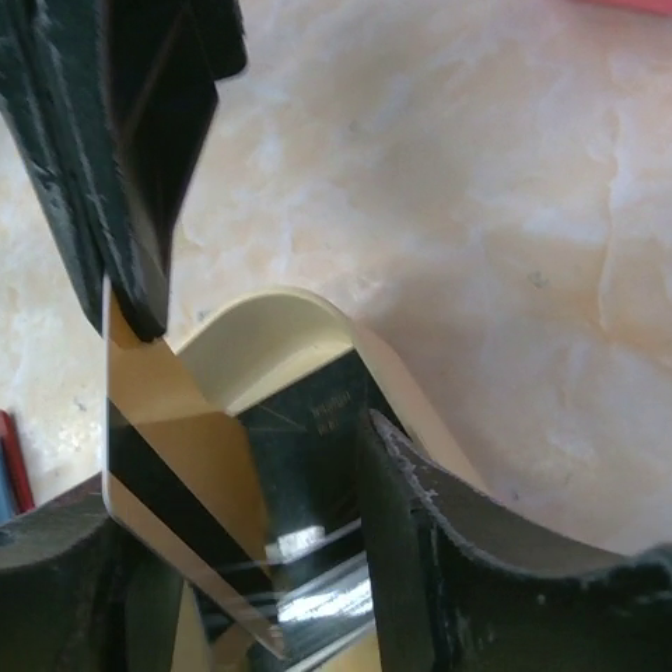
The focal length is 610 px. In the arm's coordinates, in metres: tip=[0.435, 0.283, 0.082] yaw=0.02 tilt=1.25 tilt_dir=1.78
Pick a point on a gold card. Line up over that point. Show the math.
Gold card: pixel (168, 464)
Where the gripper would land: (278, 423)
Gap right in the picture ≈ 0.000 m
Gap up in the picture ≈ -0.015 m
Picture right, in the arm's axes = (cos(yaw), sin(yaw)) = (cos(0.02), sin(0.02)) = (1.000, 0.020)
Picture up, in the arm's axes = (-sin(yaw), cos(yaw)) = (-0.020, 1.000)
Move = gap right × picture right + gap up × picture up = 0.000 × (1.000, 0.020) + (-0.015) × (-0.020, 1.000) = (0.000, -0.015) m
Target = tip + move = (0.435, 0.283) + (0.000, -0.015) = (0.435, 0.268) m
Distance to move = √(0.000² + (-0.015)²) = 0.015 m
Already lined up (within 0.02 m)? 0.015 < 0.02, so yes
